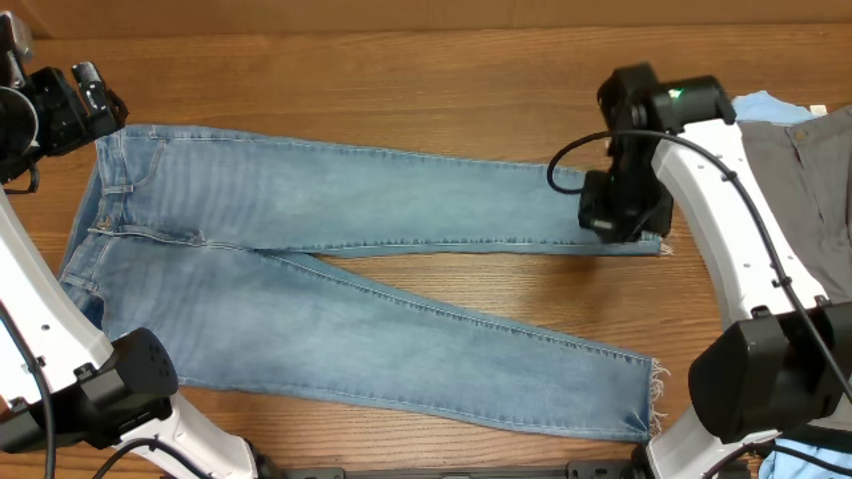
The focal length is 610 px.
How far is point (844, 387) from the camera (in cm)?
45.7
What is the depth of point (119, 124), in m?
0.56
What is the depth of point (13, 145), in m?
0.50
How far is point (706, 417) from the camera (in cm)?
50.2
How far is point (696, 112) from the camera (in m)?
0.53
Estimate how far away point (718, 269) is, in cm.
48.7
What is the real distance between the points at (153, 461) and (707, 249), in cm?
52.3
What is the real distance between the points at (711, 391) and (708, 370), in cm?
1.8
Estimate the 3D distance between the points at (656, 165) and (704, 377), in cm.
18.8
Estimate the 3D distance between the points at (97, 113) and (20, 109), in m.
0.07
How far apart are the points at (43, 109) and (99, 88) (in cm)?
5.0
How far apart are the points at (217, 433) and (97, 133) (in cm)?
32.5
